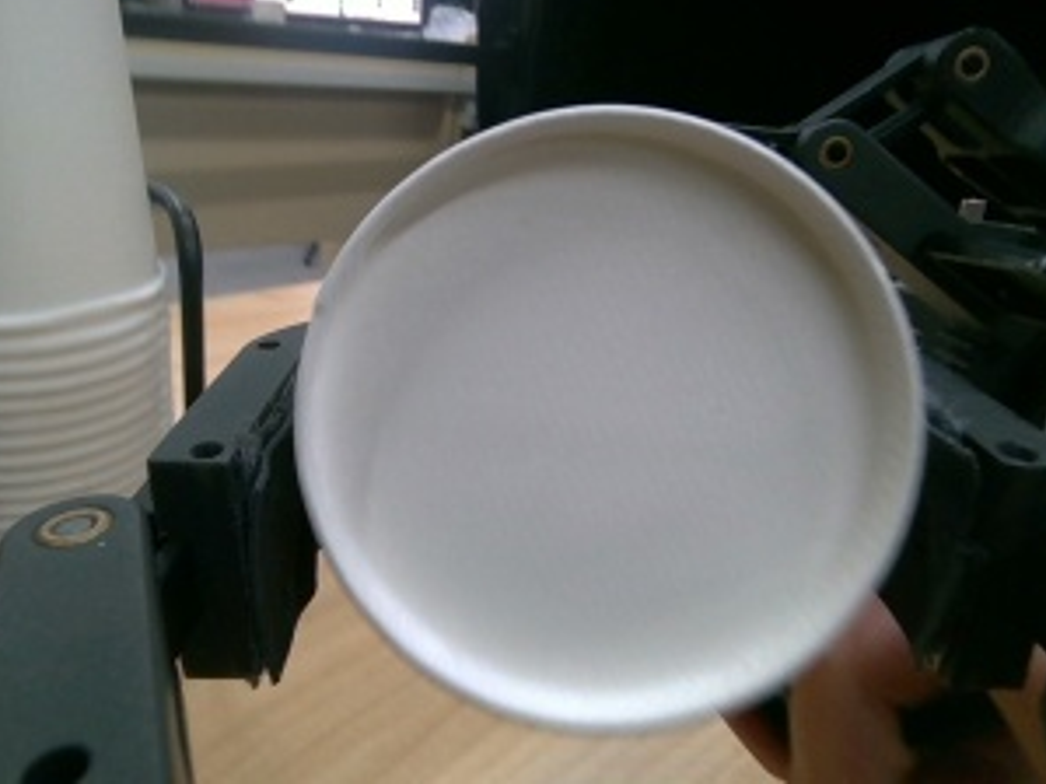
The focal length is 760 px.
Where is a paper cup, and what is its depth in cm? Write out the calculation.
Pixel: (613, 432)
Endpoints: (299, 418), (921, 418)
Size in pixels = 921 - 299 = 622 px
Actual size ≈ 6.2 cm
Depth = focal length × actual size / size in pixels = 760 × 6.2 / 622 = 7.6 cm
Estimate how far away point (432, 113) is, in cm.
187.4
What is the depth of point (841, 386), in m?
0.077
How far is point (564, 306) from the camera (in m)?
0.080
